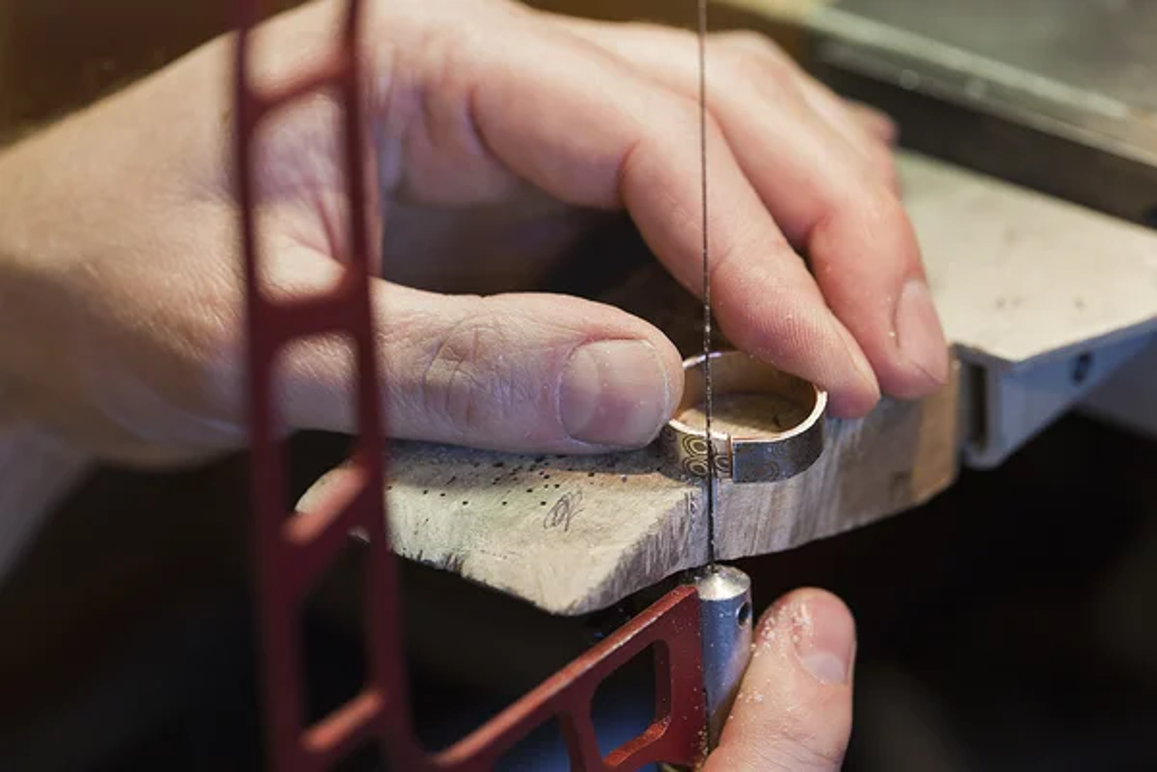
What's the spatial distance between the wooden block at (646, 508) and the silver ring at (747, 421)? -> about 27mm
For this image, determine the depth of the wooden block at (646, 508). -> about 300mm
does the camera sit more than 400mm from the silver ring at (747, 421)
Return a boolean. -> false
